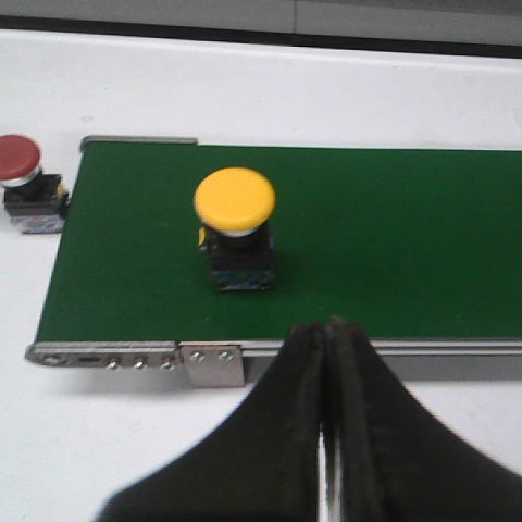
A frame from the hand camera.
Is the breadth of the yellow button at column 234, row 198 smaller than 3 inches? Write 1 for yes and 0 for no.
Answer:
1
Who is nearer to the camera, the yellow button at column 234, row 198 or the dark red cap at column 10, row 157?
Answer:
the yellow button
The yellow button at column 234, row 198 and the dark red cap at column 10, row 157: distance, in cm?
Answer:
18.2 centimeters
